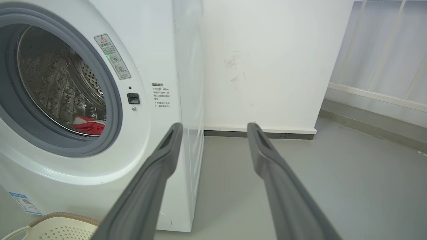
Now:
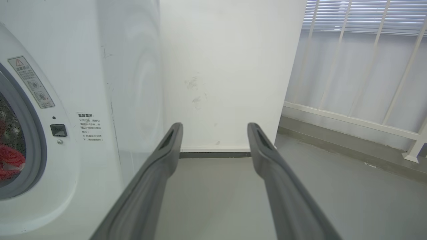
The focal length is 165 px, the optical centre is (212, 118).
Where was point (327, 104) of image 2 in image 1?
[378, 86]
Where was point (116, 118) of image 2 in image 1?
[181, 88]
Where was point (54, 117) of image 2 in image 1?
[130, 87]
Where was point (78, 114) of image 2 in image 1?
[152, 84]
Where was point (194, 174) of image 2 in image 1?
[231, 151]
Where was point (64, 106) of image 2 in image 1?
[141, 76]
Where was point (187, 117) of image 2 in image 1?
[225, 96]
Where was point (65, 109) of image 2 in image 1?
[141, 79]
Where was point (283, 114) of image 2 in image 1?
[326, 97]
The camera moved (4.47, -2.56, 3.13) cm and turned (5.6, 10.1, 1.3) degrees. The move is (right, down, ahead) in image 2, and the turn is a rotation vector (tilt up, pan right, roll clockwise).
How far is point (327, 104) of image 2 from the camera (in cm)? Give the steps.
Match in image 1: (378, 86)
Lens distortion: too large to triangulate
Depth: about 142.9 cm
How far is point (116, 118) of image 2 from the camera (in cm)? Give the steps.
Match in image 1: (181, 88)
Lens distortion: small
Without the rotation = (181, 88) rotated by (-5.6, -10.1, -1.3) degrees = (150, 104)
Disparity in x = 150 - 116 = 34 px
Pixels from centre = 150 - 212 = -62 px
Depth = (focal length * move right - pixels from centre * move ahead) / disparity = (165 * 4.47 - (-62) * 3.13) / 34 = (737.55 - (-194.06)) / 34 = 931.61 / 34 = 27.4 cm
